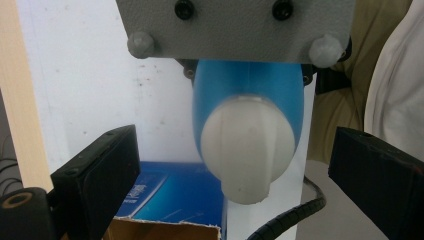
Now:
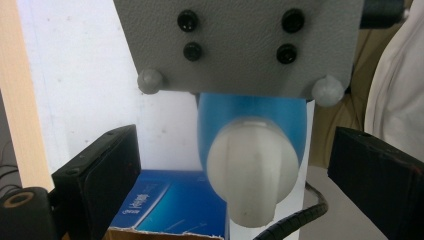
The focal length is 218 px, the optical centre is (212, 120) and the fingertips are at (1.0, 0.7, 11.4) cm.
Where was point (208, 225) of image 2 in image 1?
[205, 215]
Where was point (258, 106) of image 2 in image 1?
[253, 83]
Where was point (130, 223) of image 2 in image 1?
[127, 212]
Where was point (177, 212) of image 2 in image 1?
[174, 202]
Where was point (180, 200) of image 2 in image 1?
[178, 191]
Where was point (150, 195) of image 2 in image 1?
[148, 185]
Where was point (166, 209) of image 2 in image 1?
[163, 199]
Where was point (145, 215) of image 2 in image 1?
[142, 204]
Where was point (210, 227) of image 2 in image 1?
[207, 216]
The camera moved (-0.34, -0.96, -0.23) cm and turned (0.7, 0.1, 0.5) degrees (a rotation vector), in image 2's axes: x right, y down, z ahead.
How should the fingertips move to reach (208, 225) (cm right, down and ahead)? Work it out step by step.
In image 1: (205, 215)
Lens distortion: small
Without the rotation = (205, 215) rotated by (-0.7, -0.1, -0.5) degrees = (205, 218)
Parallax in y = 218 − 225 = -7 px, too small to triangulate
Depth ≈ 25.9 cm
Right of the camera = (x − centre x) × depth / focal length = (208 − 212) × 25.9 / 218 = -0.5 cm
Down from the camera = (y − centre y) × depth / focal length = (225 − 120) × 25.9 / 218 = 12.5 cm
From the fingertips = (right, down, depth) − fingertips = (-0.5, 12.5, 25.9) − (1.0, 0.7, 11.4) = (-1.5, 11.8, 14.5) cm
Is that point where the fingertips would close? no
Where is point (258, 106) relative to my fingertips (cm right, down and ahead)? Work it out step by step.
In image 1: (253, 83)
Lens distortion: small
Without the rotation = (253, 83) rotated by (-0.7, -0.1, -0.5) degrees = (252, 85)
Parallax in y = 85 − 106 = -21 px
Pixels from centre = 85 − 120 = -35 px
Depth = (focal length × move down − pixels from centre × move ahead) / parallax = (218 × (-0.96) − (-35) × (-0.23)) / (-21) = (-209.28 − 8.05) / (-21) = -217.33 / (-21) = 10.3 cm
Right of the camera = (x − centre x) × depth / focal length = (258 − 212) × 10.3 / 218 = 2.2 cm
Down from the camera = (y − centre y) × depth / focal length = (106 − 120) × 10.3 / 218 = -0.7 cm
From the fingertips = (right, down, depth) − fingertips = (2.2, -0.7, 10.3) − (1.0, 0.7, 11.4) = (1.2, -1.4, -1.1) cm
Is that point where the fingertips would close? maybe
